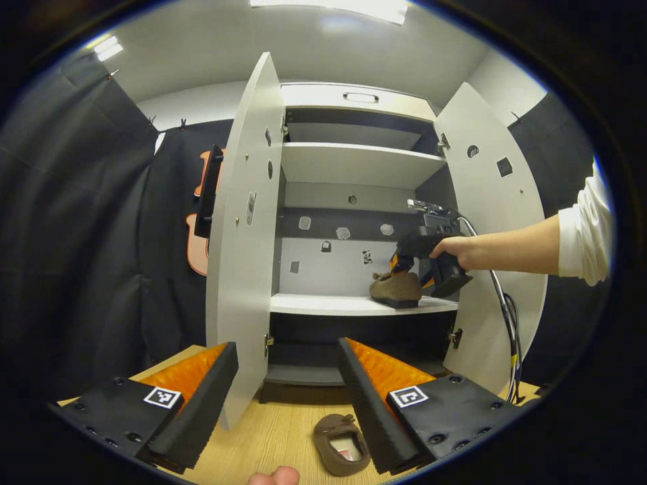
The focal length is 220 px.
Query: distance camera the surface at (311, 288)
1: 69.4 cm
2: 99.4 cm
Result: 1
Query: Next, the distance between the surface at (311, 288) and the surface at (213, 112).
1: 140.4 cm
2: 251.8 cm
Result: 1
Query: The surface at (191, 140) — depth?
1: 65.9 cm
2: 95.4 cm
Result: 2
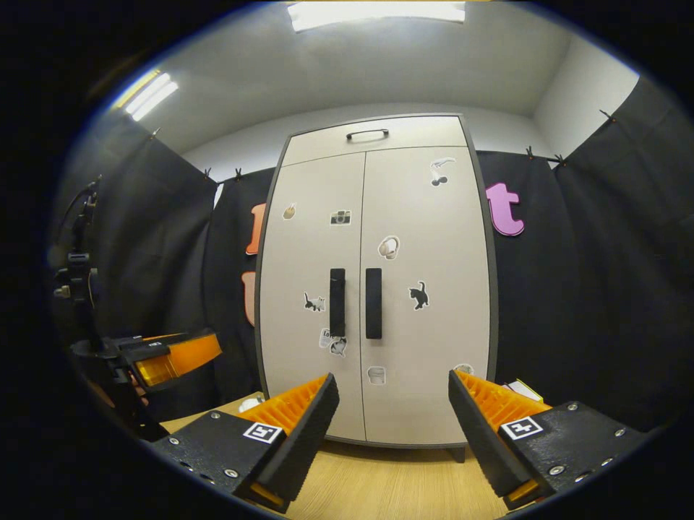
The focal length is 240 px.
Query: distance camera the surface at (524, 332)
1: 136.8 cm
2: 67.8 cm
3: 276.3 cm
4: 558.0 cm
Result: 2
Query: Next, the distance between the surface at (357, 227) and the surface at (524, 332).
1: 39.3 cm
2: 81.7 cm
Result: 2
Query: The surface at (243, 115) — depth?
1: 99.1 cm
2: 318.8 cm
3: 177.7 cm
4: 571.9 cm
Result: 3
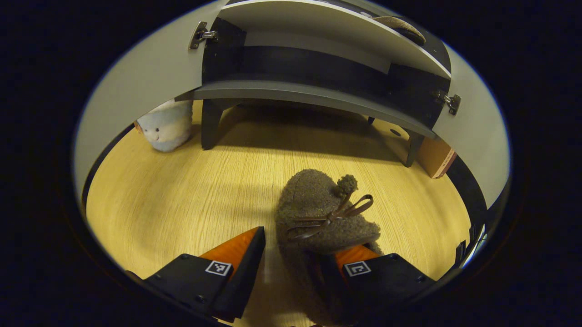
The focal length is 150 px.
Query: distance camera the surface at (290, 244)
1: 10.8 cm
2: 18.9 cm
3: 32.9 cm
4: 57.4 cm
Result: 1
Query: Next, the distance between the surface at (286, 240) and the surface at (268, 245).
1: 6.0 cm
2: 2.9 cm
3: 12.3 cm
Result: 2
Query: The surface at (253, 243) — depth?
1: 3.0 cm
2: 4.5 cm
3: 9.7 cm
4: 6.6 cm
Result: 3
